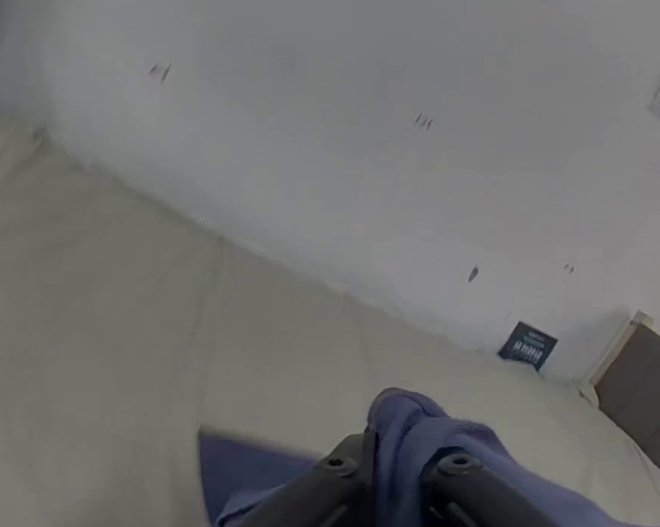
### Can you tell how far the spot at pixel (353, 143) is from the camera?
40.8 in

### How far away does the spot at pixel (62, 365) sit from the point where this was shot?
15.8 in

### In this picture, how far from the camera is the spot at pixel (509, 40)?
37.0 in

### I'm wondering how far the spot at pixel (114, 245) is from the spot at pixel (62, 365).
12.5 in

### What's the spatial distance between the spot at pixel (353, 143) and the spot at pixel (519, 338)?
30.5 in

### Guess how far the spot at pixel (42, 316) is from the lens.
17.4 in

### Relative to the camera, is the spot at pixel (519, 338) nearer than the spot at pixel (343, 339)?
No

